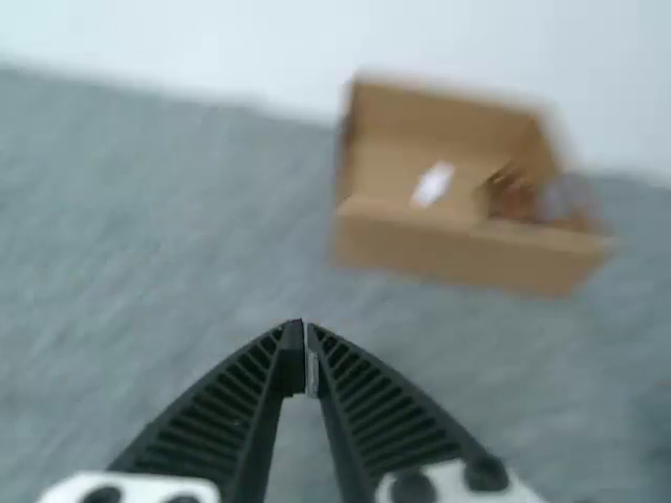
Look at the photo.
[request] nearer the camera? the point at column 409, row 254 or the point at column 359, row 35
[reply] The point at column 409, row 254 is nearer.
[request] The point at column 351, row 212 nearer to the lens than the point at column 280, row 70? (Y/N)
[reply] Y
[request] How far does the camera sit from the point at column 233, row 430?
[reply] It's about 9.1 cm away.
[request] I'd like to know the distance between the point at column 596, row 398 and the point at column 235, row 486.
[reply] Straight line: 31.9 cm.
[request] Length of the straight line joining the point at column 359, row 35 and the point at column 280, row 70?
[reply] ~8.3 cm
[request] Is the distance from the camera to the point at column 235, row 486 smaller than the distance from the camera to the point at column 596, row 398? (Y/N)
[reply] Y
